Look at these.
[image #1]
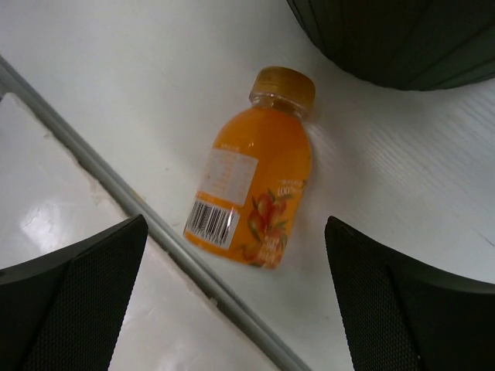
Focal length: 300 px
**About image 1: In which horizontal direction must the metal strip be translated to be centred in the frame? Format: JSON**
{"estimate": "right"}

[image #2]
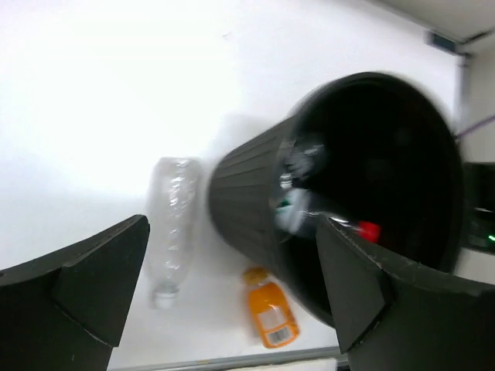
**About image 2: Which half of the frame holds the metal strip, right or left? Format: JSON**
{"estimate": "right"}

